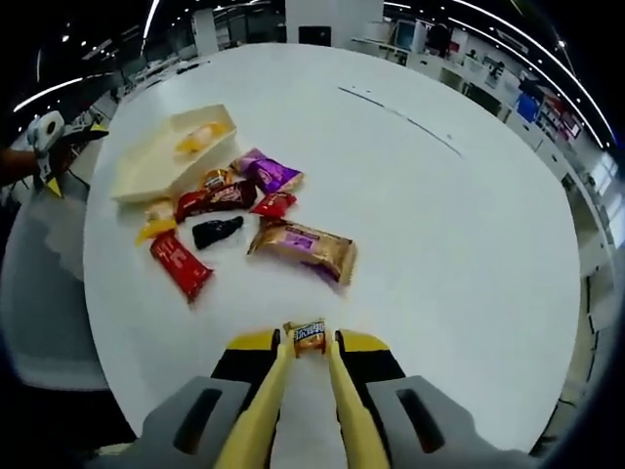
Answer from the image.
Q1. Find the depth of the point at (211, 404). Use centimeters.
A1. The point at (211, 404) appears at a camera distance of 5 centimeters.

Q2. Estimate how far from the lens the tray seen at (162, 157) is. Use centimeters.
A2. The tray seen at (162, 157) lies at roughly 24 centimeters from the camera.

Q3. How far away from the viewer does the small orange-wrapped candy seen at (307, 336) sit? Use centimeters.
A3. Relative to the camera, the small orange-wrapped candy seen at (307, 336) sits at a depth of 12 centimeters.

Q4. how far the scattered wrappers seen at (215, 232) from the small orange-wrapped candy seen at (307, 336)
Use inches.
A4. The small orange-wrapped candy seen at (307, 336) lies at a distance from the scattered wrappers seen at (215, 232) of about 5 inches.

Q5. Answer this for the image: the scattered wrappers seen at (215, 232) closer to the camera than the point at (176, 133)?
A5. yes

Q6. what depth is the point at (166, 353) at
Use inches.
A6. The distance from the camera to the point at (166, 353) is 5 inches.

